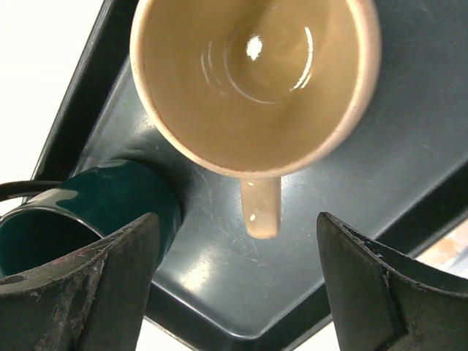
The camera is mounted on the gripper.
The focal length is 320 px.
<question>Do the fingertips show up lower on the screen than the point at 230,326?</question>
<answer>No.</answer>
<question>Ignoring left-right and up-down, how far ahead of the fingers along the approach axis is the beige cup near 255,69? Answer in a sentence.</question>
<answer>Along the tool axis, the beige cup near 255,69 sits beyond the tool tip by 9.2 centimetres.</answer>
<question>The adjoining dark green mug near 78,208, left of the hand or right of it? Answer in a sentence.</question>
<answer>Relative to my fingers, the adjoining dark green mug near 78,208 is on my left.</answer>
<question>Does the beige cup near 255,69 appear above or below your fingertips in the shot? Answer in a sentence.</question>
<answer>The beige cup near 255,69 appears above the fingertips in the shot.</answer>
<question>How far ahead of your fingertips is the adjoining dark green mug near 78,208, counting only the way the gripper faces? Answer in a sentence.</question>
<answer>The axial distance from the jaws to the adjoining dark green mug near 78,208 is 1.5 centimetres.</answer>
